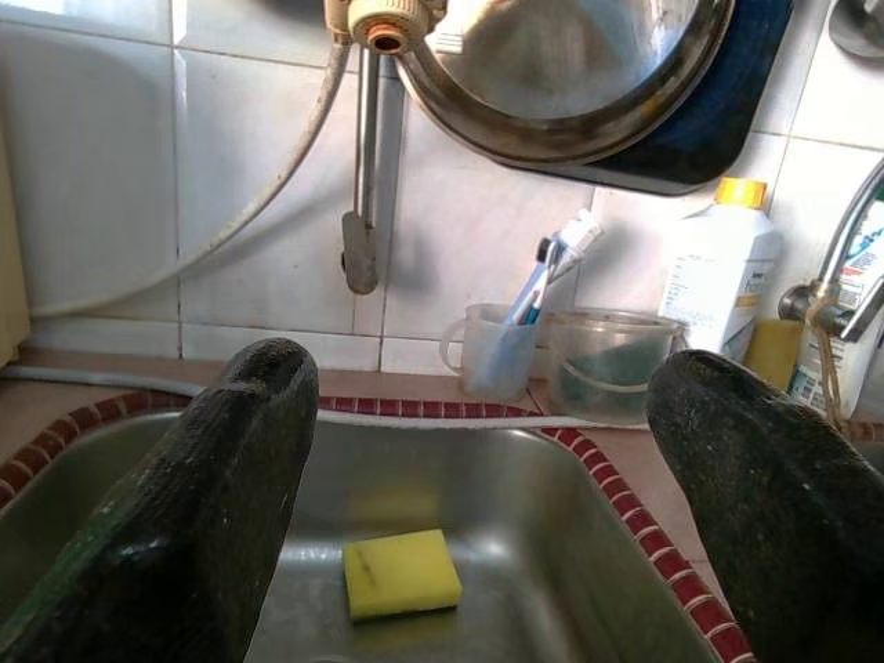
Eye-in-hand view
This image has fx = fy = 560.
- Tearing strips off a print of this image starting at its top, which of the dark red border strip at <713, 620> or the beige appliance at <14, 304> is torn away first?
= the beige appliance
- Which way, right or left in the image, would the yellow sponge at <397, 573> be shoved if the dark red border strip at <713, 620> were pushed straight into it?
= left
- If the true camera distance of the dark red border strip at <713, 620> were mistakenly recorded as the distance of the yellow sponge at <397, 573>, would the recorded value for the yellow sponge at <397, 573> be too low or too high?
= too low
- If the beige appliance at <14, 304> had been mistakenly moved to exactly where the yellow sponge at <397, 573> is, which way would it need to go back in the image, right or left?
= left
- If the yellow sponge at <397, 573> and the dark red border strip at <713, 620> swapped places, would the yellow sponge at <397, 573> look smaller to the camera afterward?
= no
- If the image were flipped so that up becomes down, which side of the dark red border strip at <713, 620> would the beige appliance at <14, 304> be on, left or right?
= left
